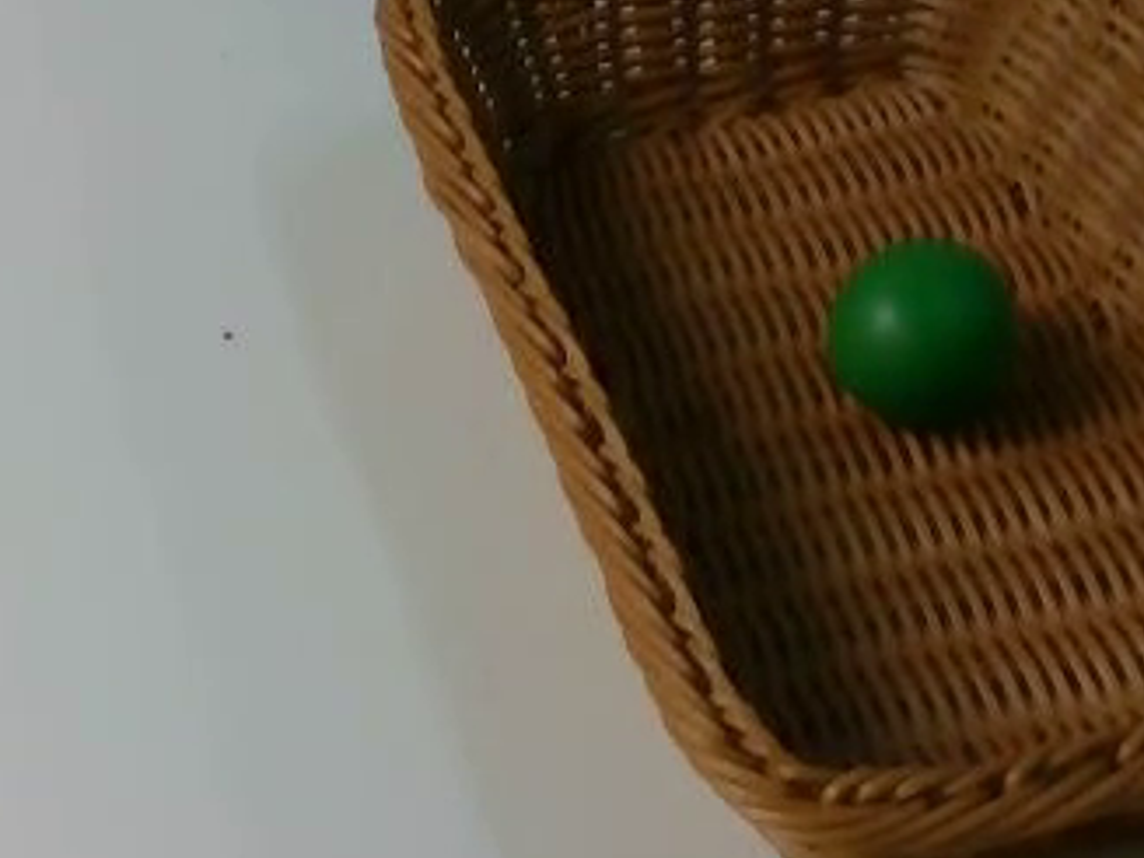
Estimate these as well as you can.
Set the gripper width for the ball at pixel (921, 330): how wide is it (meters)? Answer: That'd be about 0.05 m.
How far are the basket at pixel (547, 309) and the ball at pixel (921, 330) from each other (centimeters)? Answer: That's roughly 9 cm.
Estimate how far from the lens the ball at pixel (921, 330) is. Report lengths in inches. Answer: It's 20 in away.
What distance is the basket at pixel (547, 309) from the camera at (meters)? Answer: Roughly 0.48 m.
